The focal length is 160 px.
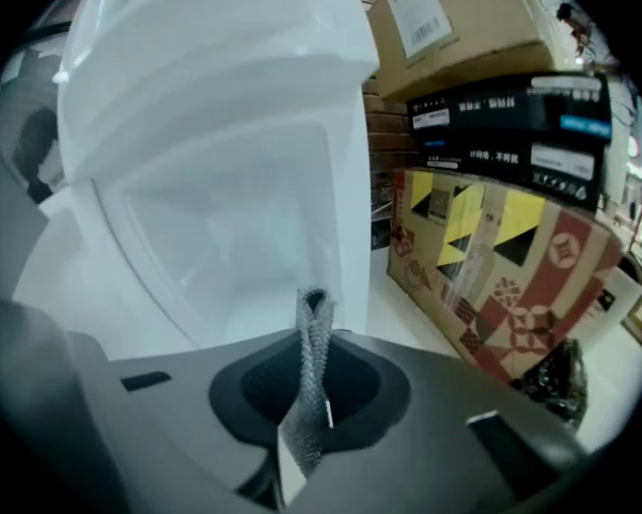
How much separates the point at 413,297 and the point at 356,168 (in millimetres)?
353

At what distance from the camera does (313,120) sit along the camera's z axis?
0.109 m

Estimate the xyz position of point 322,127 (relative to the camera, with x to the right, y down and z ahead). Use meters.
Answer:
(0.002, -0.109, 0.113)

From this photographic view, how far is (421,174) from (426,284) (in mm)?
223

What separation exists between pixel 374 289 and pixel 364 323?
0.567 feet

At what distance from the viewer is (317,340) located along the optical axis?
3.65 inches

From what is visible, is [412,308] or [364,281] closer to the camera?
[364,281]

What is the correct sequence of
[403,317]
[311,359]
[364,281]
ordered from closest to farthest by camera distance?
1. [311,359]
2. [364,281]
3. [403,317]

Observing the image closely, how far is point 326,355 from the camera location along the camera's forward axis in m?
0.092

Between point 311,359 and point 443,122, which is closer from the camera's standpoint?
point 311,359

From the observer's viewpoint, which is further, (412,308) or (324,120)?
(412,308)

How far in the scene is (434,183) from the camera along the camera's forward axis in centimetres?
22.7

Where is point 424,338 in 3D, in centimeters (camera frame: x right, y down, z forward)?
(22.0, 17.4, 29.3)

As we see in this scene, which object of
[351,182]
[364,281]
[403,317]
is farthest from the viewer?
[403,317]

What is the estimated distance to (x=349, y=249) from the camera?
18.2cm

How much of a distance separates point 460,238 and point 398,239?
0.169 meters

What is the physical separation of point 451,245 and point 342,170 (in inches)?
9.01

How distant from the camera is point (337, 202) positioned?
0.492 feet

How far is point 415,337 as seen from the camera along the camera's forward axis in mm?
302

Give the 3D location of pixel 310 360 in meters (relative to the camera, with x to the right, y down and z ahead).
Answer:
(-0.006, 0.065, 0.092)

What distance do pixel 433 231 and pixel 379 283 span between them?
8.49 inches

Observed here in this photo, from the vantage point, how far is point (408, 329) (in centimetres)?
31.8

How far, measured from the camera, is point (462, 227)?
0.655 feet
